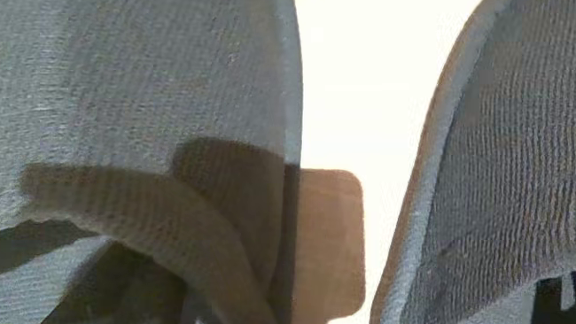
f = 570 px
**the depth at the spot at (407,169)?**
16.7 centimetres

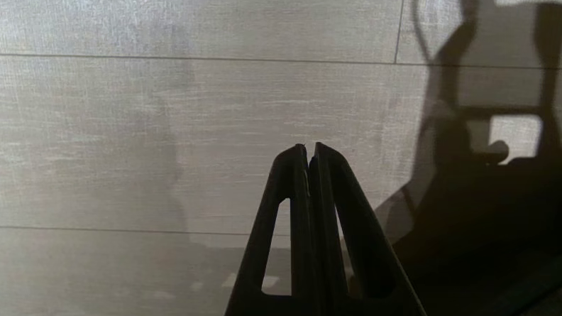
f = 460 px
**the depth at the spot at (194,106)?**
46.6 centimetres

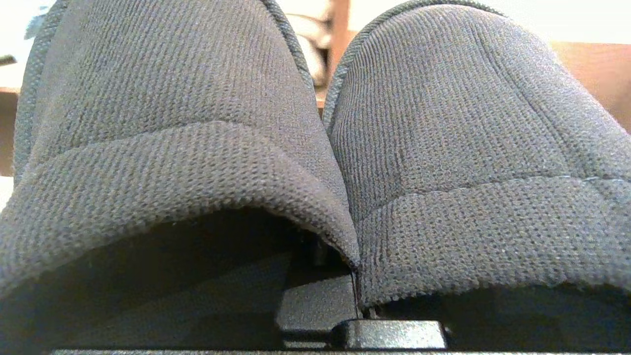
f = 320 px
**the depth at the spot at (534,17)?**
65.9 centimetres

